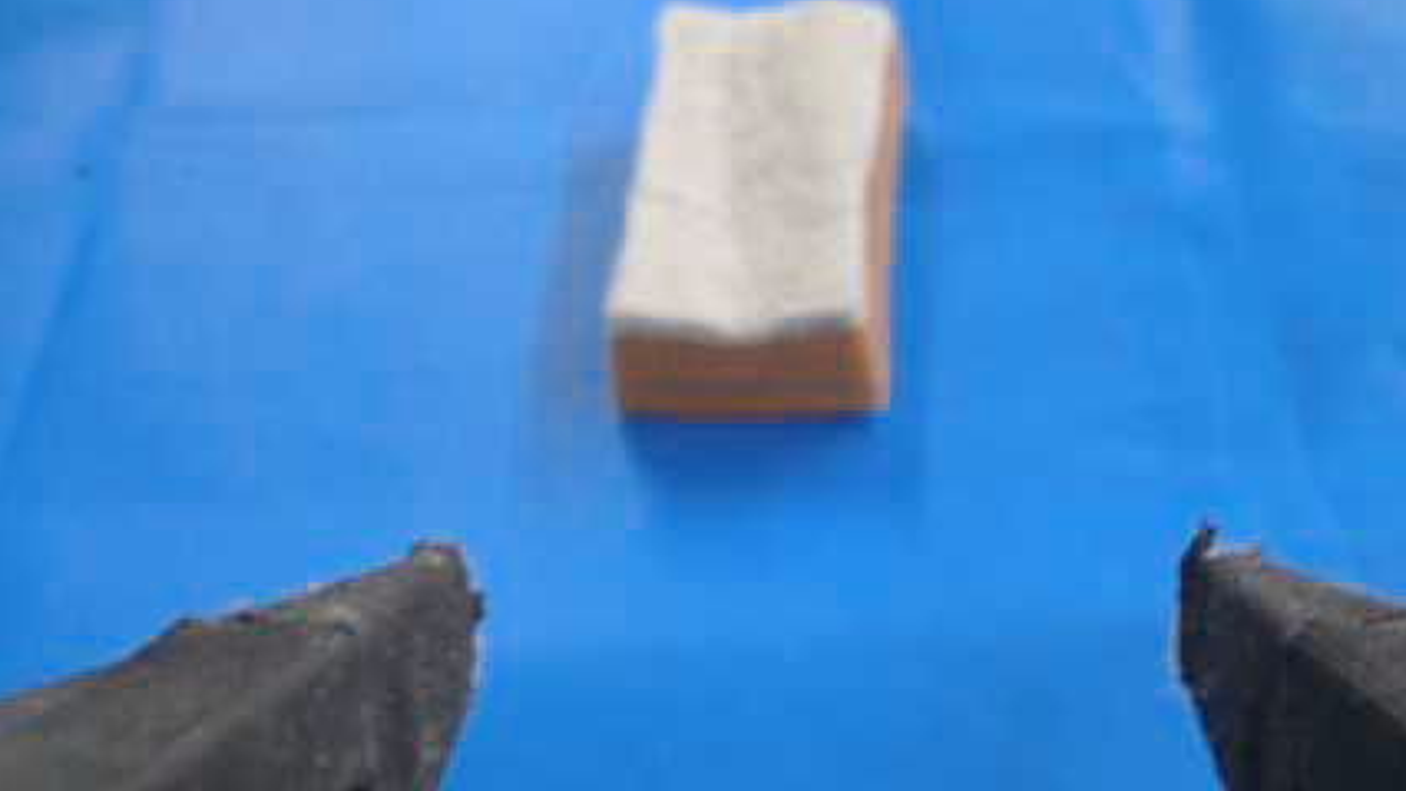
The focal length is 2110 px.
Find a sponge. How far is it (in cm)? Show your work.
Pixel: (762, 210)
Endpoints: (627, 204), (895, 216)
Apparent span = sqrt((895 - 627)^2 + (216 - 204)^2) = 268 px
True span: about 6.1 cm
Depth = focal length * true span / apparent span = 2110 * 6.1 / 268 = 48.0 cm
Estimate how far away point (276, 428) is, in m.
0.46
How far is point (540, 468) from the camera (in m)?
0.45
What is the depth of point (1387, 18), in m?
0.53
